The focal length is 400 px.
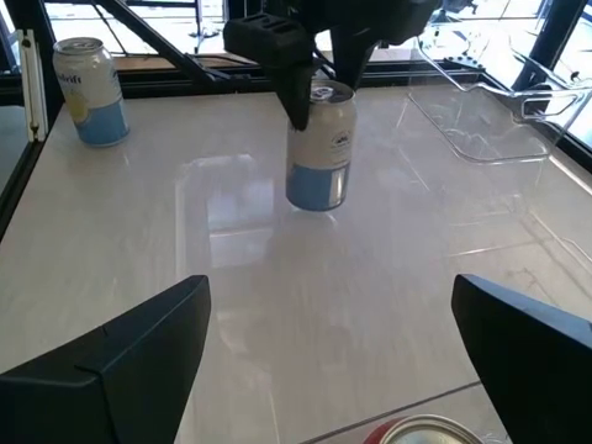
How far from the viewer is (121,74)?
64.8cm

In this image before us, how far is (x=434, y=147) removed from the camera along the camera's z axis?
1.892 feet

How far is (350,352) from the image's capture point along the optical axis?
332mm

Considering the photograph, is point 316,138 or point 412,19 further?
point 316,138

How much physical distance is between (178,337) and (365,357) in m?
0.27

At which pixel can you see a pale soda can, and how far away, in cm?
[320,156], 37.7 cm

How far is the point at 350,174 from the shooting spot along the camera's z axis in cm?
51.8

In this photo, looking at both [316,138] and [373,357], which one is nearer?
[373,357]

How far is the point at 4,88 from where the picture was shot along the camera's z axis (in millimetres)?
617

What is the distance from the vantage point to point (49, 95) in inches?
23.27

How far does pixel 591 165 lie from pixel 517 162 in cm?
9.6

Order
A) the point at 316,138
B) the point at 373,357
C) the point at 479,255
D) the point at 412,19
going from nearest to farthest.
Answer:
1. the point at 412,19
2. the point at 373,357
3. the point at 316,138
4. the point at 479,255

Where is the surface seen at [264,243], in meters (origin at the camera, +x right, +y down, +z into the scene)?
(-0.033, 0.022, 0.420)

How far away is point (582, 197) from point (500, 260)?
0.19 meters

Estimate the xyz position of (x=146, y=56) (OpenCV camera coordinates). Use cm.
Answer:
(-26.4, -29.2, 70.2)

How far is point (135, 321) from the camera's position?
0.08 meters

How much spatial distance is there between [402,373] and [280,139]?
1.182ft

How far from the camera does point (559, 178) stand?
535 millimetres
